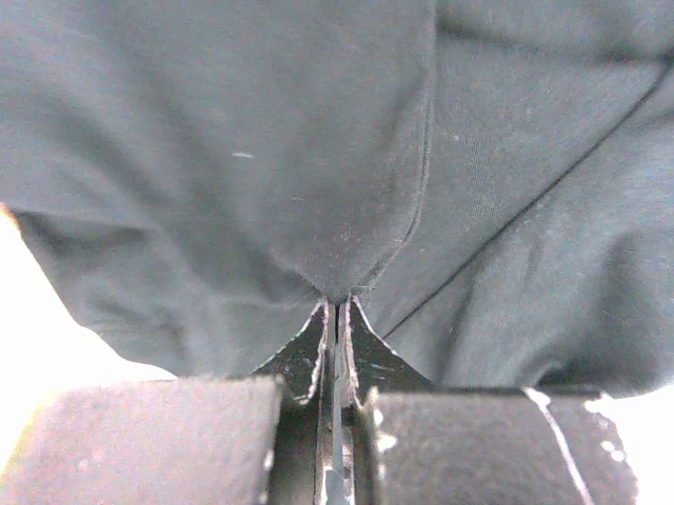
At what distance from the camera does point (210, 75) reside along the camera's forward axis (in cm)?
12.5

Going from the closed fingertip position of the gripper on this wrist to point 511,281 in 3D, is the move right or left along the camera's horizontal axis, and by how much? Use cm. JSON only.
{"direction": "right", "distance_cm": 6.1}

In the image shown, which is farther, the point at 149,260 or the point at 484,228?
the point at 149,260

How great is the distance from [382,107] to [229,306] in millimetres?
101

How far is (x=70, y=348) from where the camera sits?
0.236m

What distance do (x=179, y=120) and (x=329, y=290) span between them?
0.079m

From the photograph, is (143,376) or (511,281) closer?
(511,281)

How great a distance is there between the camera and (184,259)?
16.3 centimetres

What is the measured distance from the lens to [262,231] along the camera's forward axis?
15.7 centimetres

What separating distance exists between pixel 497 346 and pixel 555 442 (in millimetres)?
138

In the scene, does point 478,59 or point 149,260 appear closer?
point 478,59

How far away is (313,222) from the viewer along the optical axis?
15.1cm

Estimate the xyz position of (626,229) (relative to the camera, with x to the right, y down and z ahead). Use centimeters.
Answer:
(9.2, -0.8, 13.3)

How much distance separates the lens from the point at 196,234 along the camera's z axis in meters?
0.158

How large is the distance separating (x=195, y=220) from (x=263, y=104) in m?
0.053

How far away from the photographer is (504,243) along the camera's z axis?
139 millimetres

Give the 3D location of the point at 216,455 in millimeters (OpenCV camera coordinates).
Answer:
(-9, 15, 30)

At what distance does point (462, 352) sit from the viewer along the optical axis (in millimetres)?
162

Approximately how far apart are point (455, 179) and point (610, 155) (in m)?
0.044

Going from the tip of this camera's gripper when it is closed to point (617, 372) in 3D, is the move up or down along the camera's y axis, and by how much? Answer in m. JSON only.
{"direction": "down", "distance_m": 0.028}

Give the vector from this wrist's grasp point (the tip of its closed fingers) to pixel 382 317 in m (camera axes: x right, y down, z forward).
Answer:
(0.018, 0.007, 0.018)

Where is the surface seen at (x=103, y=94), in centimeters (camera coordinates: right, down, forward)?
(-7.6, -5.1, 12.9)

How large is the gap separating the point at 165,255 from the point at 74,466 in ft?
0.491

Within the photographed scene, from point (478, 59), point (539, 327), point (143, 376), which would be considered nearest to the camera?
point (478, 59)

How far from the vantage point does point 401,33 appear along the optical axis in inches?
4.38

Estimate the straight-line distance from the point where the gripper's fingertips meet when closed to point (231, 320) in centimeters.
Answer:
5.4

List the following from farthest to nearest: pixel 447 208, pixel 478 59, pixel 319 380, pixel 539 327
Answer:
pixel 539 327, pixel 447 208, pixel 478 59, pixel 319 380
